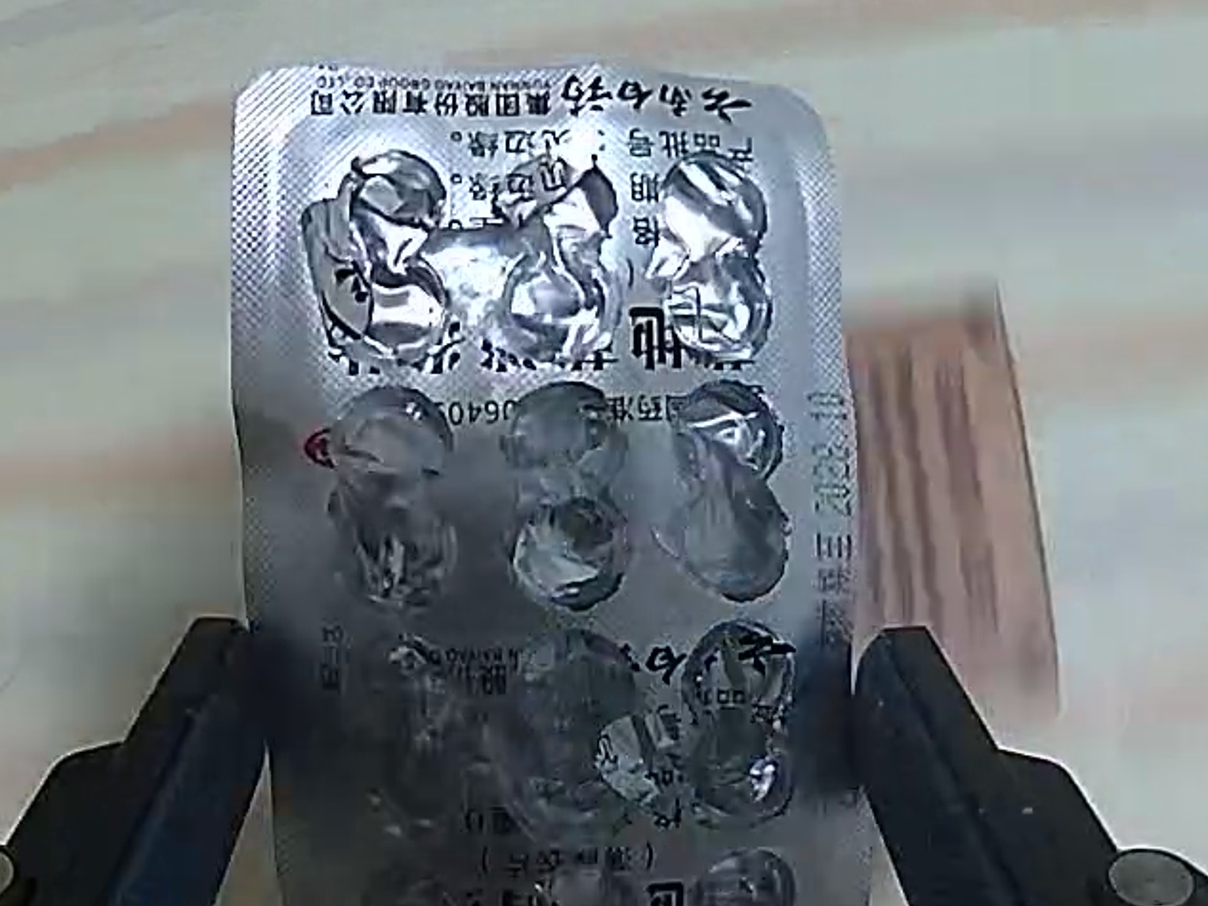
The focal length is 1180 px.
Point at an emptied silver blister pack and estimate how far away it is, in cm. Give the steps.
Location: (529, 315)
Edges: (246, 587), (856, 559)
Span in pixels = √((856 − 246)² + (587 − 559)²) = 611 px
Real span ≈ 5.7 cm
Depth = focal length × real span ÷ span in pixels = 1180 × 5.7 ÷ 611 = 11.0 cm
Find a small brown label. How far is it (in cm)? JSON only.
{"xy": [953, 531], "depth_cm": 19.6}
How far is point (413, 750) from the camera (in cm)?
10.2
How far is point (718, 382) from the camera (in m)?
0.106
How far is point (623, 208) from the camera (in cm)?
10.7
